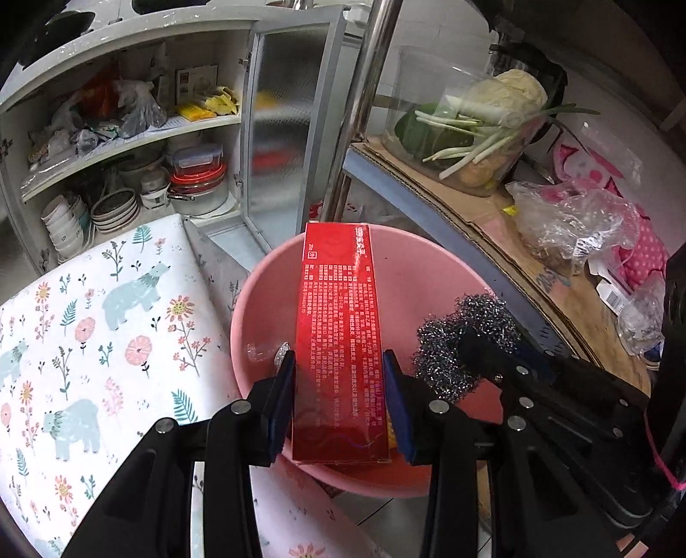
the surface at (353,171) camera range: 0.357m
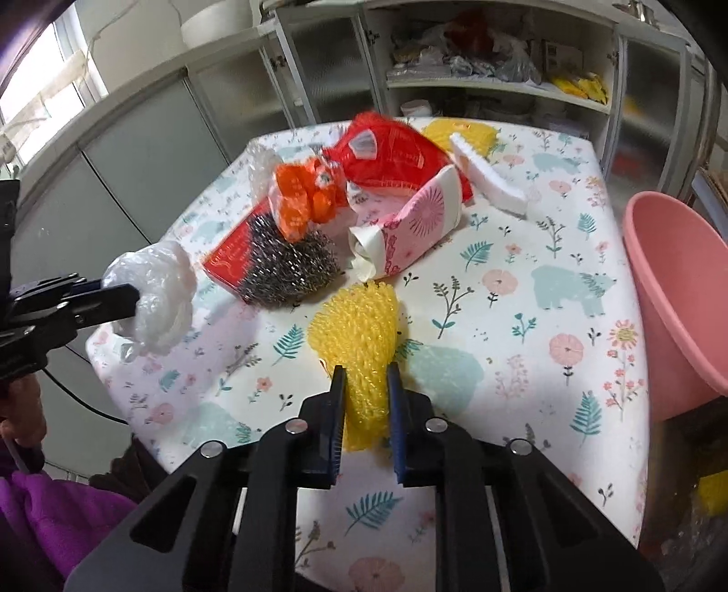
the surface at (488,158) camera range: 0.246m
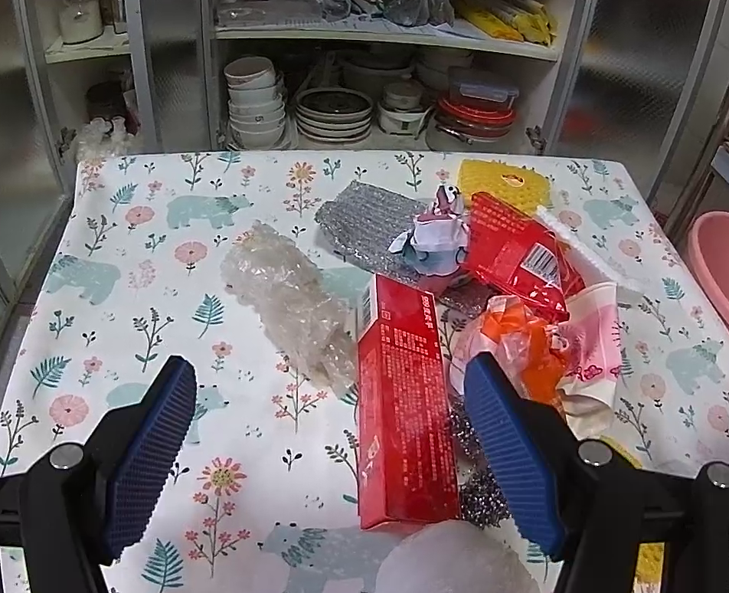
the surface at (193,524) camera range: 0.190m
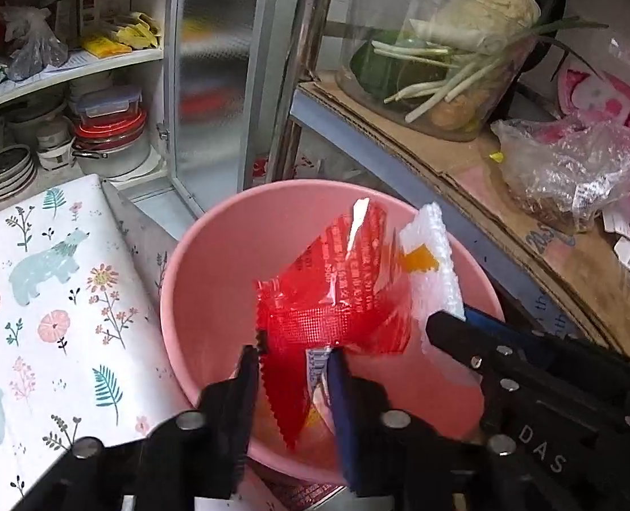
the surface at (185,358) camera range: 0.159m
